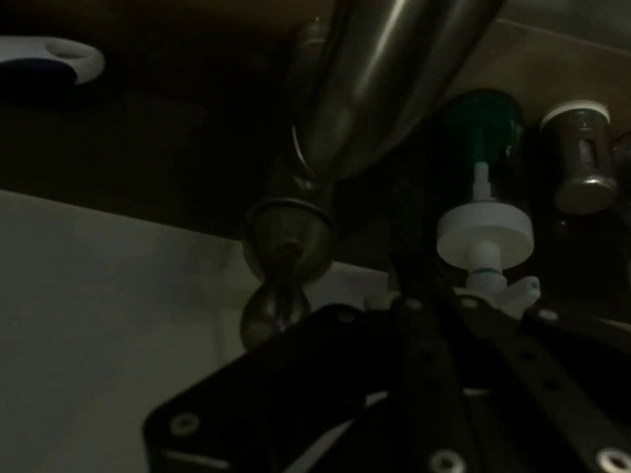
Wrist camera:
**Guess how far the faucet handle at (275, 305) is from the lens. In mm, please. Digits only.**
174

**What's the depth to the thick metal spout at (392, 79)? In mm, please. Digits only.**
115

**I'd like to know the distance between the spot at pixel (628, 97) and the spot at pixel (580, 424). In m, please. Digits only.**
0.326

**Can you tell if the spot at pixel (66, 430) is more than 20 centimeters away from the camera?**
Yes

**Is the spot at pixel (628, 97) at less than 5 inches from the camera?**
No

